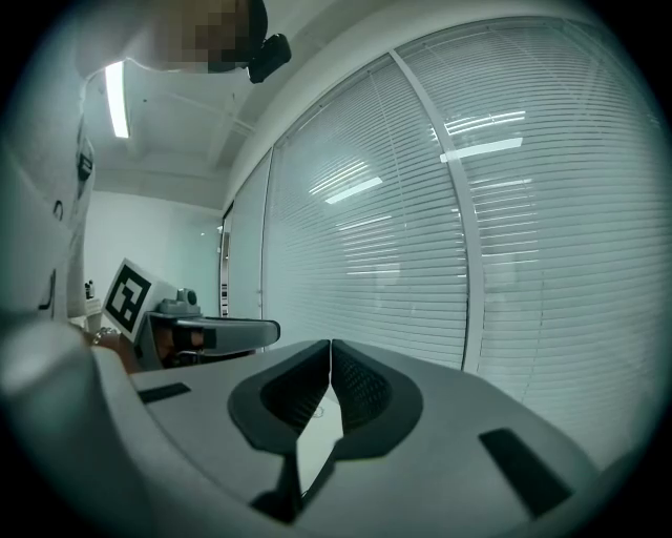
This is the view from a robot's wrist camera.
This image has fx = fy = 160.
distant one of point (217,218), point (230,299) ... Point (217,218)
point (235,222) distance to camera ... 1.6m
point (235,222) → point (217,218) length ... 1.1m
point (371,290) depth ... 0.5m
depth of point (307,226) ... 0.7m
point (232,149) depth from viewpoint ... 2.0m
